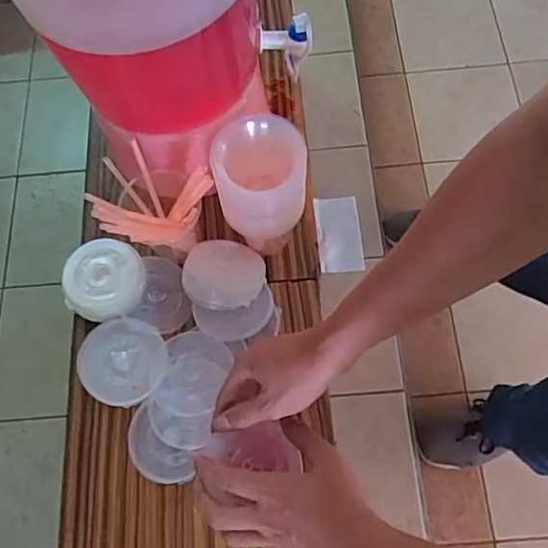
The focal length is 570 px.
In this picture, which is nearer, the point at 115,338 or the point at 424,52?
the point at 115,338

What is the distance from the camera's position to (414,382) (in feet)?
4.294

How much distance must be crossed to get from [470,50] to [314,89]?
1.663 ft

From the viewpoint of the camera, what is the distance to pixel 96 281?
26.33 inches

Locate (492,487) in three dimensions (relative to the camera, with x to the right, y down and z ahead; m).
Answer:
(0.456, 0.437, 1.238)

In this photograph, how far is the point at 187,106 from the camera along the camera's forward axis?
25.96 inches

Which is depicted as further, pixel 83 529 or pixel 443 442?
pixel 443 442

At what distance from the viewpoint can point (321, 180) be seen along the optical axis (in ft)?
4.553

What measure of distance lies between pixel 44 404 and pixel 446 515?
88.0cm

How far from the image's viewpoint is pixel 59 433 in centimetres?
125.0

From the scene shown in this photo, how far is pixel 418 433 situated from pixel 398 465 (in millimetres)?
103

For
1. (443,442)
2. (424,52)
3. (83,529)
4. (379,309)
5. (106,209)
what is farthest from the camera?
(424,52)

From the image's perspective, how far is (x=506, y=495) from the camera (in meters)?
1.230

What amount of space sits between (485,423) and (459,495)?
17.1cm

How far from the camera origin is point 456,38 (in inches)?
63.11

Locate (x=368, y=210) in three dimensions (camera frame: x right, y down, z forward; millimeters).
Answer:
(228, -159, 1382)

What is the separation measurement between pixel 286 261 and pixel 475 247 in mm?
314

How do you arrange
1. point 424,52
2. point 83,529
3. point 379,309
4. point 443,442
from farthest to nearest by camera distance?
point 424,52 > point 443,442 > point 83,529 > point 379,309

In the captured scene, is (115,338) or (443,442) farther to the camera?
(443,442)

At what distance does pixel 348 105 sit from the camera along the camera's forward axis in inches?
58.48

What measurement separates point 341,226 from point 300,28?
0.762 m

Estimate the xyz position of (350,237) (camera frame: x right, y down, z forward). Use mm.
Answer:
(178, -90, 1328)

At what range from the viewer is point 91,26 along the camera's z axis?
1.432 ft
